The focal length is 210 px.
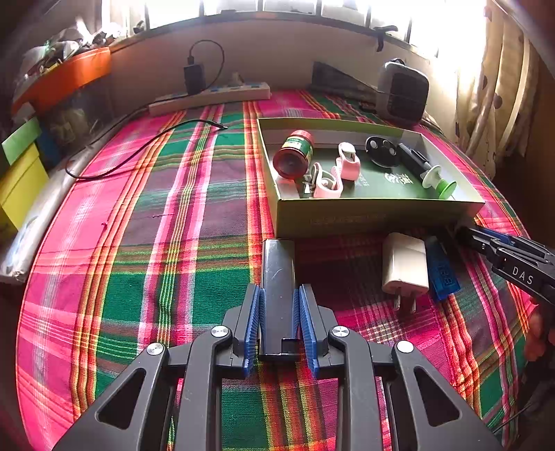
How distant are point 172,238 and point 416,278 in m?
0.177

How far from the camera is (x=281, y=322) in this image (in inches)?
4.18

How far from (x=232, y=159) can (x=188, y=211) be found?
83 millimetres

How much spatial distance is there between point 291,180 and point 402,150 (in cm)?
16.5

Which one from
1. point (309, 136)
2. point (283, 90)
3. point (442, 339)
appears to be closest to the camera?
point (442, 339)

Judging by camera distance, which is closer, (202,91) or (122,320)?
(122,320)

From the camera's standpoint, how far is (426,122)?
39.3 centimetres

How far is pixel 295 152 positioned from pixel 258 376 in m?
0.165

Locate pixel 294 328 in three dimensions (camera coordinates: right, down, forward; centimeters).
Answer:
(0.9, 4.8, 10.5)

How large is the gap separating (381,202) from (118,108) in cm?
63.4

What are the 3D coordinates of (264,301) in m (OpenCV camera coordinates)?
(-0.007, 0.036, 0.113)

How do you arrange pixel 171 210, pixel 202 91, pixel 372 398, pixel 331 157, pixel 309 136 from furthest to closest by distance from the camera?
pixel 202 91 > pixel 331 157 > pixel 309 136 > pixel 171 210 > pixel 372 398

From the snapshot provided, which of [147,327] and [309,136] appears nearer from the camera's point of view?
[147,327]

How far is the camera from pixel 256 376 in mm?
97

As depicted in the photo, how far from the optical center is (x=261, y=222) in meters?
0.163

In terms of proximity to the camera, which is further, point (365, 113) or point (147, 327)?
point (365, 113)

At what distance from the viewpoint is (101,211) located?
169 mm

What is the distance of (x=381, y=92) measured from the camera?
31.4cm

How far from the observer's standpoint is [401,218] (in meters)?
0.149

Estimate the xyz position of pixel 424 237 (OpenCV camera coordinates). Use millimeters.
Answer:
(134, 1, 161)

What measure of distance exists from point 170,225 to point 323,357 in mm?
149

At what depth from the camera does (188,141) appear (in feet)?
0.819

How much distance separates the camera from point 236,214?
168mm
